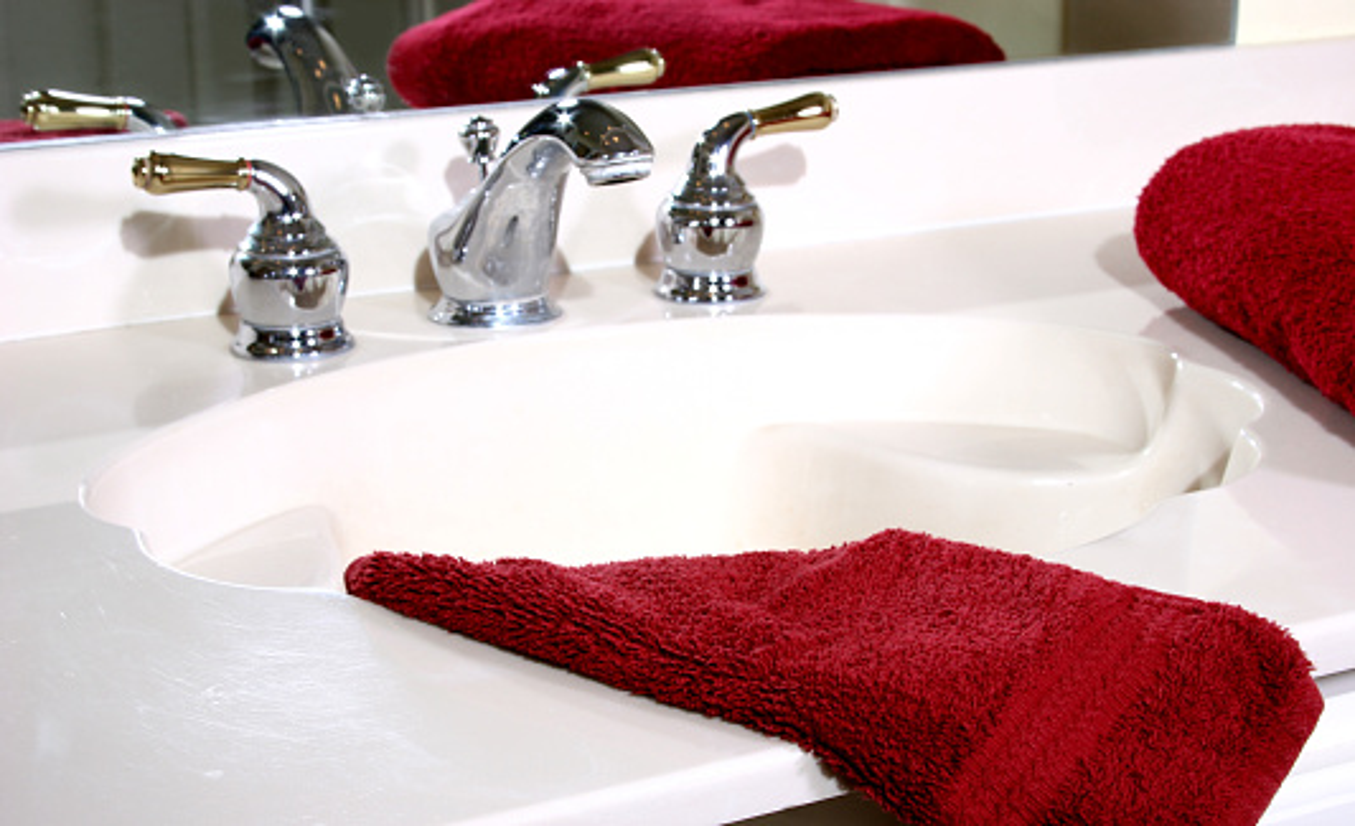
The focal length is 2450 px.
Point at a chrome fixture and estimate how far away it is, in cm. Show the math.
Pixel: (268, 257)
Endpoints: (202, 158), (334, 352)
Size in pixels = √((334 − 202)² + (352 − 158)²) = 235 px
Actual size ≈ 8.7 cm
Distance = focal length × actual size / size in pixels = 2450 × 8.7 / 235 = 90.7 cm
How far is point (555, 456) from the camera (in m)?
0.94
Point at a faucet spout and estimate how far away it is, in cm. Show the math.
Pixel: (527, 214)
Endpoints: (443, 321), (611, 108)
Size in pixels = √((611 − 443)² + (321 − 108)²) = 271 px
Actual size ≈ 10.5 cm
Distance = focal length × actual size / size in pixels = 2450 × 10.5 / 271 = 94.9 cm
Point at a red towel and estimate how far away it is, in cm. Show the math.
Pixel: (919, 669)
Endpoints: (347, 578), (1307, 730)
Size in pixels = √((1307 − 347)² + (730 − 578)²) = 972 px
Actual size ≈ 27.1 cm
Distance = focal length × actual size / size in pixels = 2450 × 27.1 / 972 = 68.3 cm
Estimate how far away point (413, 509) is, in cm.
91.5
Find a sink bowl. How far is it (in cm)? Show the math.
Pixel: (685, 448)
Endpoints: (85, 489), (1254, 407)
Size in pixels = √((1254 − 85)² + (489 − 407)²) = 1172 px
Actual size ≈ 44.9 cm
Distance = focal length × actual size / size in pixels = 2450 × 44.9 / 1172 = 93.9 cm
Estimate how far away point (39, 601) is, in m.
0.73
